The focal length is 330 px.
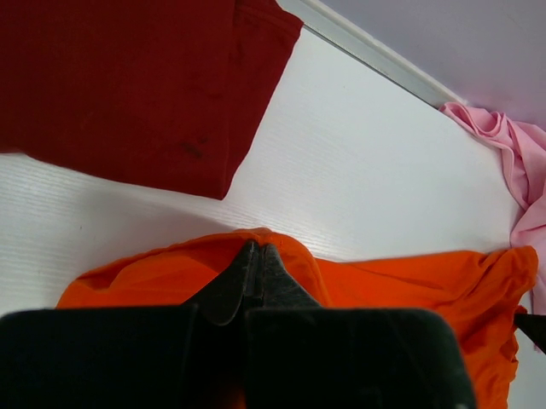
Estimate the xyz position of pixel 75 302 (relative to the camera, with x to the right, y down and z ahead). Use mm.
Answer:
(-147, 69, 243)

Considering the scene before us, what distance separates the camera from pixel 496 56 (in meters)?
0.36

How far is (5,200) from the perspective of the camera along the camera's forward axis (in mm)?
229

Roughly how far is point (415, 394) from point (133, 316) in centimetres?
2.8

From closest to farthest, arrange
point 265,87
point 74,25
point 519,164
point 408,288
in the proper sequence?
point 74,25 → point 265,87 → point 408,288 → point 519,164

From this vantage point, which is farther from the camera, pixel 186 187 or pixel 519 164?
pixel 519 164

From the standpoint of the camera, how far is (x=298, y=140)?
0.34 meters

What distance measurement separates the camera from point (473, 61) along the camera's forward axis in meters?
0.38

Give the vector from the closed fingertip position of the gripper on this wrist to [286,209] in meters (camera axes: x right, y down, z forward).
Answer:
(0.016, -0.016, 0.181)

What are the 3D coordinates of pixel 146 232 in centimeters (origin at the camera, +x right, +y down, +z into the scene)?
(-10.5, 1.9, 27.2)

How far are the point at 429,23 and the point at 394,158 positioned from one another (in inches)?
5.63

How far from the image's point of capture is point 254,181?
315 mm

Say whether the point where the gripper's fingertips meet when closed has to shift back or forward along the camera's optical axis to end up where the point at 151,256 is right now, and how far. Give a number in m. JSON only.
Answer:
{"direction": "forward", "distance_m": 0.116}

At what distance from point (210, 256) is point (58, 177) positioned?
4.97 inches

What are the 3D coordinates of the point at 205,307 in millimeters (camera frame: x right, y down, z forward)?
(-16, 22, 76)

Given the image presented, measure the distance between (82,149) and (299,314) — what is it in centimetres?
24.5

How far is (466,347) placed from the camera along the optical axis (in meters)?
0.46

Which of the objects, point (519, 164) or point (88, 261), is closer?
point (88, 261)

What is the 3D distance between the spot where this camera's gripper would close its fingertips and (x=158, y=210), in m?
0.16

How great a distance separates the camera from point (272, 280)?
96 millimetres

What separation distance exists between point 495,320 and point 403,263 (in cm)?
19.1

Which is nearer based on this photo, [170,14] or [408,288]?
[170,14]

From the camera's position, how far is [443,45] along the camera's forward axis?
1.209 feet

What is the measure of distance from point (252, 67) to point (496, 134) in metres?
0.36

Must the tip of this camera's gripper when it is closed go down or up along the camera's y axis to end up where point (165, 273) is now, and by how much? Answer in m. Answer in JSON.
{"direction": "down", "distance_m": 0.035}

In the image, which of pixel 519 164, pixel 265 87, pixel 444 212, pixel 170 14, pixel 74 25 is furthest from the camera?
pixel 519 164

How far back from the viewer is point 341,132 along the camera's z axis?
1.179 feet
